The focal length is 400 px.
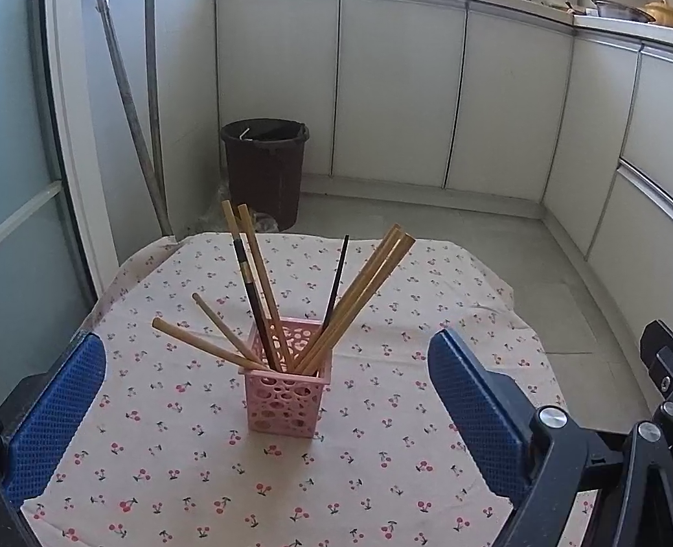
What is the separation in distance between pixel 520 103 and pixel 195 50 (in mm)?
1036

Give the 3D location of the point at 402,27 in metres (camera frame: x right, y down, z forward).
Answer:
(0.228, -0.725, 1.033)

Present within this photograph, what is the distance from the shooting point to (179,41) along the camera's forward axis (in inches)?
32.91

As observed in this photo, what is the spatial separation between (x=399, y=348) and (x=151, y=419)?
0.988ft

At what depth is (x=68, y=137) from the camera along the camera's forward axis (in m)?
0.38

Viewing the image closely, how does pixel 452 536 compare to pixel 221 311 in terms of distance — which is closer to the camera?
pixel 452 536

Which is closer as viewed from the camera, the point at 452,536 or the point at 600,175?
the point at 452,536

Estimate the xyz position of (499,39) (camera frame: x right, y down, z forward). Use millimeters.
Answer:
(547, -700, 1025)

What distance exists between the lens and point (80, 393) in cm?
8.6

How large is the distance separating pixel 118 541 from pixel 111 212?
0.61 metres

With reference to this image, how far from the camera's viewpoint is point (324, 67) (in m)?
1.12

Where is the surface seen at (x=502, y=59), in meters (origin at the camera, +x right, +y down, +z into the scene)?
(0.557, -0.645, 1.062)

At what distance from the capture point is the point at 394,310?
540 millimetres

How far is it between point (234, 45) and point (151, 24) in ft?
2.02

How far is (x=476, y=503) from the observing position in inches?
12.87

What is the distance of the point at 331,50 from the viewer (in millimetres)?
1086

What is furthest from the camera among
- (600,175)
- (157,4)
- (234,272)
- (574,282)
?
(574,282)

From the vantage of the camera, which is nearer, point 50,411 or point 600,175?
point 50,411

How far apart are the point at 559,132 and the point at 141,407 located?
142.0cm

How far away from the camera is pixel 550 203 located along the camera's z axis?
1283mm

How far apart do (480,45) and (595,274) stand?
76.4cm

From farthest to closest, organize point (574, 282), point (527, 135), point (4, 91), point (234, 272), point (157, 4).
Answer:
point (527, 135)
point (574, 282)
point (157, 4)
point (234, 272)
point (4, 91)

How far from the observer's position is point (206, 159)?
1.17 meters
